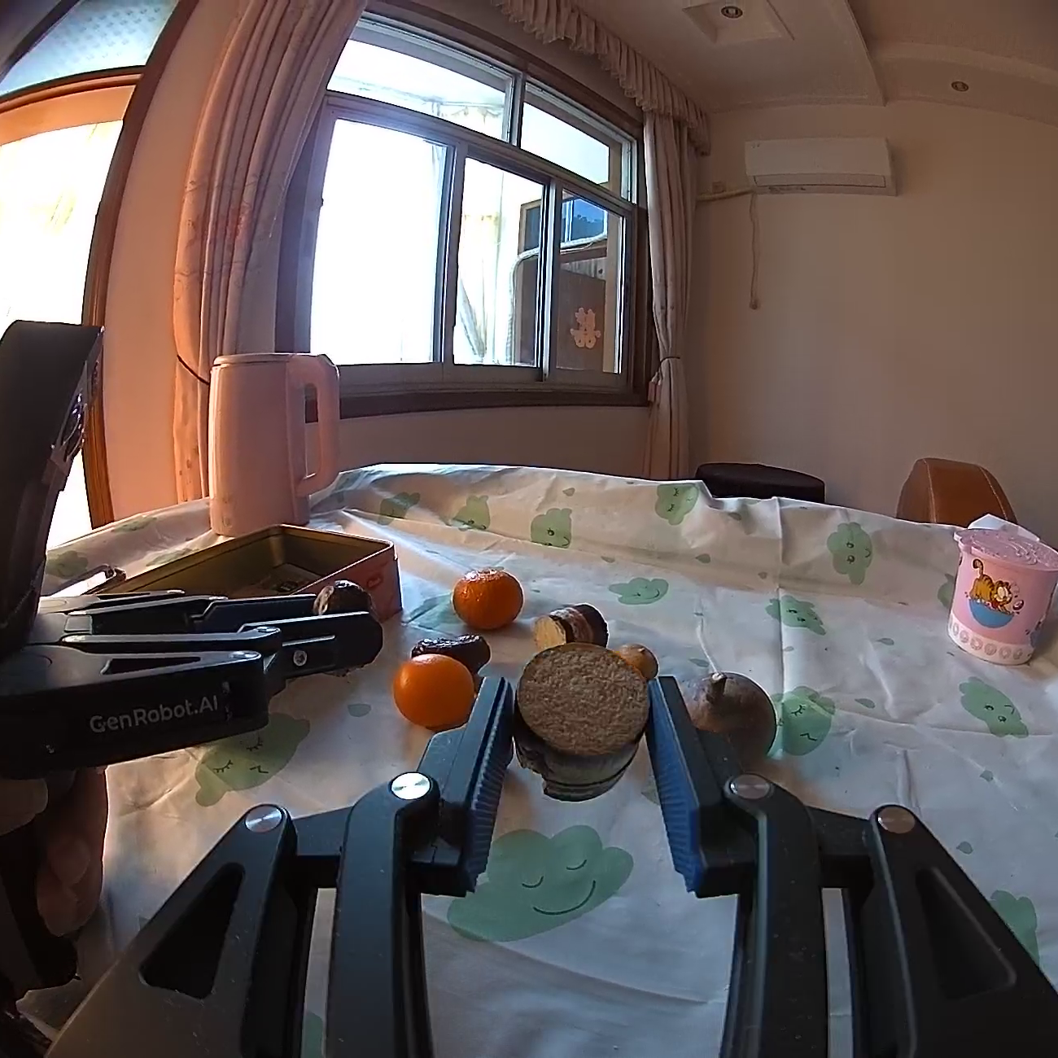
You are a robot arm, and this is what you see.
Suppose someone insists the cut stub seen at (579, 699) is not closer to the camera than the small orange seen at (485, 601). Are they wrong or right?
wrong

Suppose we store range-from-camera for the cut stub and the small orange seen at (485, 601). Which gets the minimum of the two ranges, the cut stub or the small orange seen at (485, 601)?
the cut stub

